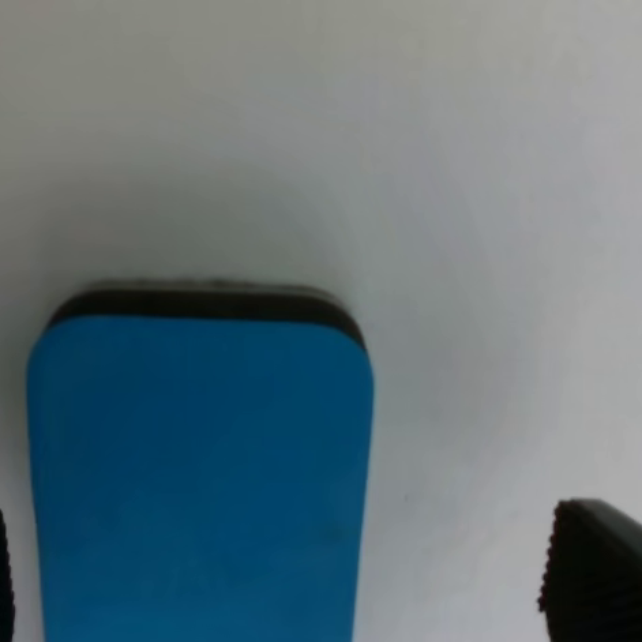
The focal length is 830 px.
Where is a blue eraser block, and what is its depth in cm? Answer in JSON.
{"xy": [201, 436], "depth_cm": 11.8}
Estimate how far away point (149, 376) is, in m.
0.115
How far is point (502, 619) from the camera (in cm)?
14.7
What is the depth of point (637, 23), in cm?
10.9
